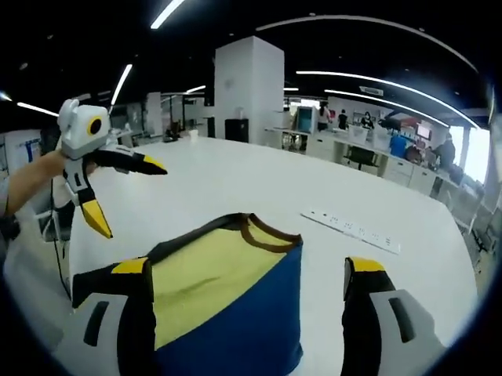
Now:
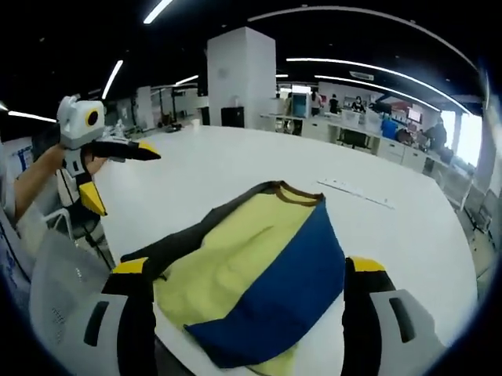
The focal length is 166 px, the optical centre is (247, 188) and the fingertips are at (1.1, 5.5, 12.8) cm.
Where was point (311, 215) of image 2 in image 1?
[276, 266]
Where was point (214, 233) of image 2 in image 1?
[153, 273]
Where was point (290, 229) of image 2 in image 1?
[245, 283]
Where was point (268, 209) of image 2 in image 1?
[226, 250]
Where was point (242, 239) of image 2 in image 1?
[181, 289]
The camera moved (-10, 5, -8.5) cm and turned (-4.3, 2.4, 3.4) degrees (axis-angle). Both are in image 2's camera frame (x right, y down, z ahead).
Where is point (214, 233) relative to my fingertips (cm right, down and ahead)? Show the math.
Match in image 1: (153, 273)
Lens distortion: too large to triangulate
Estimated depth ≈ 29.0 cm
Right of the camera ≈ -6.1 cm
Down from the camera ≈ 8.1 cm
From the fingertips = (right, down, depth) - fingertips = (-6.1, 8.1, 29.0) - (1.1, 5.5, 12.8) = (-7.2, 2.6, 16.2) cm
Between the fingers? no
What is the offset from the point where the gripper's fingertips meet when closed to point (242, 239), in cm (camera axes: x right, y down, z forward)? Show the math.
Match in image 1: (181, 289)
Lens distortion: too large to triangulate
Estimated depth ≈ 30.3 cm
Right of the camera ≈ -1.0 cm
Down from the camera ≈ 9.6 cm
From the fingertips = (right, down, depth) - fingertips = (-1.0, 9.6, 30.3) - (1.1, 5.5, 12.8) = (-2.1, 4.1, 17.5) cm
Between the fingers? no
